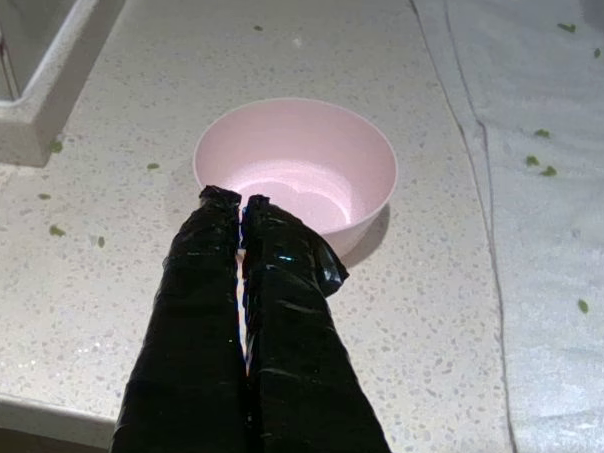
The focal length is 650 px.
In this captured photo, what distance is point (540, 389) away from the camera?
1.142 ft

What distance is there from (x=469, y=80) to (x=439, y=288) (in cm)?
19.6

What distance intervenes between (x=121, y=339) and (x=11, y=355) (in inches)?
2.41

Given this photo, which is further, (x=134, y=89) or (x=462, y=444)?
(x=134, y=89)

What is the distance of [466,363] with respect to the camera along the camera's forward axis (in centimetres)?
35.7

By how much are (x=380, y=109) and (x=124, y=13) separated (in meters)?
0.241

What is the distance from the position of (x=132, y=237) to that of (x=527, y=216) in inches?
9.40

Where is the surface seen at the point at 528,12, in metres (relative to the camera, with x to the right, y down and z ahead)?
(0.176, -0.170, 0.578)

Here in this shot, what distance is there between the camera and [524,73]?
20.58 inches

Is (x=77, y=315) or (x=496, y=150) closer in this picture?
(x=77, y=315)

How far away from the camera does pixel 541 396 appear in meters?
0.345

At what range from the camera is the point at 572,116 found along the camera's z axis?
492 millimetres

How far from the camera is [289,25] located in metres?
0.557

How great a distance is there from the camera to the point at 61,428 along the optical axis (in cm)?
33.1

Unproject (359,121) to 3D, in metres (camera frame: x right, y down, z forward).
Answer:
(0.034, -0.067, 0.440)

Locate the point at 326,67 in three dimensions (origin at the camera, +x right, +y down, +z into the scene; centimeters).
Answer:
(1.6, -12.1, 52.1)

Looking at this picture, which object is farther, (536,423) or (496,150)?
(496,150)

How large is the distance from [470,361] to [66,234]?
0.796 ft

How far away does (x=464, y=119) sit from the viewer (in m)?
0.485

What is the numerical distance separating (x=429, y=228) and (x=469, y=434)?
13.1 cm

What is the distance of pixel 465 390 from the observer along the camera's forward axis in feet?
1.136
